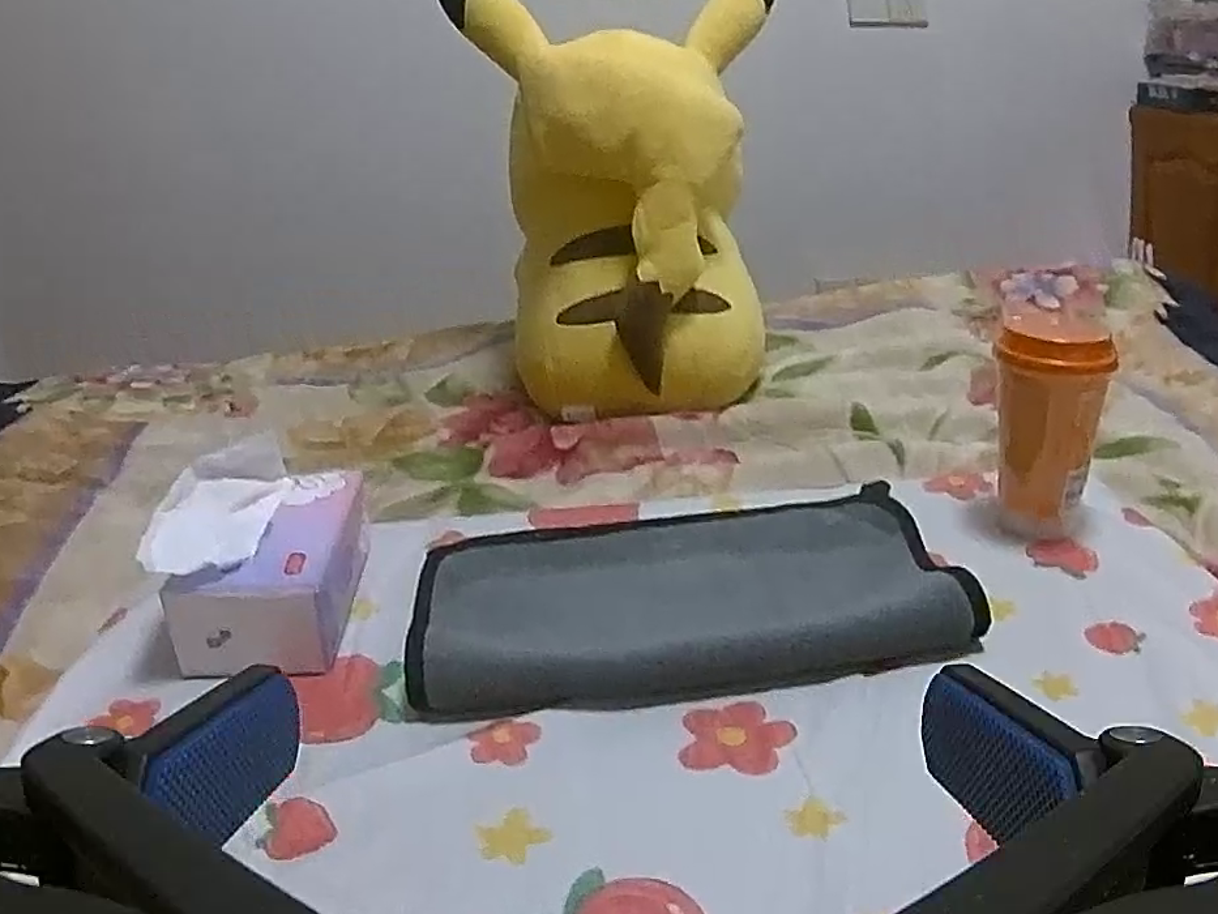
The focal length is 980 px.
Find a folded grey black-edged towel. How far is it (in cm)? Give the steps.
Location: (671, 603)
Edge pixels: (405, 643), (966, 569)
Size in pixels = √((966 - 405)² + (643 - 569)²) = 566 px
Real size ≈ 29.8 cm
Depth = focal length × real size / size in pixels = 980 × 29.8 / 566 = 51.6 cm
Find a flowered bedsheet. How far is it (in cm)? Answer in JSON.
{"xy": [740, 799], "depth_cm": 39.5}
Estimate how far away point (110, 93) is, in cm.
162.0
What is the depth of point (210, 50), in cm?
162.2
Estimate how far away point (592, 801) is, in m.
0.400
